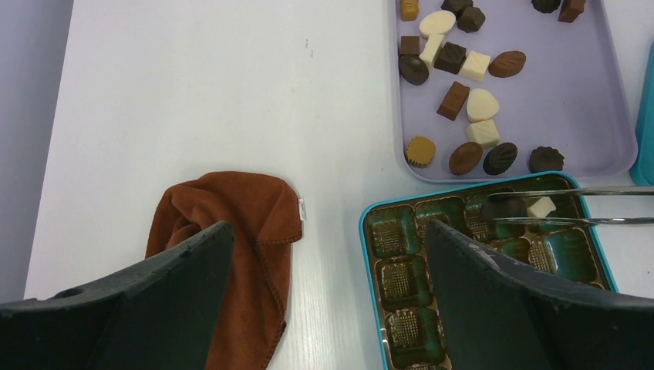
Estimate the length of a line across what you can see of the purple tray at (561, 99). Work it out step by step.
Actual size: about 22.0 cm
Edge pixels: (398, 93), (622, 85)
Size in the image = sqrt((622 - 398)^2 + (93 - 85)^2) = 224 px
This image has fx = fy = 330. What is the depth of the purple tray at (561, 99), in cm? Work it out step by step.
Depth = focal length * actual size / size in the image = 330 * 22.0 / 224 = 32.4 cm
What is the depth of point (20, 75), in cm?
42.1
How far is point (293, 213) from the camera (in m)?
0.333
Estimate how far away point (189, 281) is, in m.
0.101
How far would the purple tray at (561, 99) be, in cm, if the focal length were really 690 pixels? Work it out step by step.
Depth = focal length * actual size / size in the image = 690 * 22.0 / 224 = 67.8 cm
